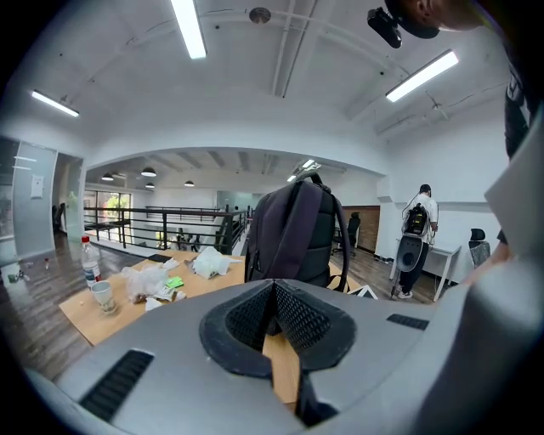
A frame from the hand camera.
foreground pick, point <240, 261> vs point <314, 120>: point <240, 261>
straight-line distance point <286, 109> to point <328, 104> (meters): 1.00
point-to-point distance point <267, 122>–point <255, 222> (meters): 2.53
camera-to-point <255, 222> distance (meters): 0.34
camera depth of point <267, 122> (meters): 2.12
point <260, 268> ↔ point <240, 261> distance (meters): 0.56
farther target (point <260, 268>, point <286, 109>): point <286, 109>
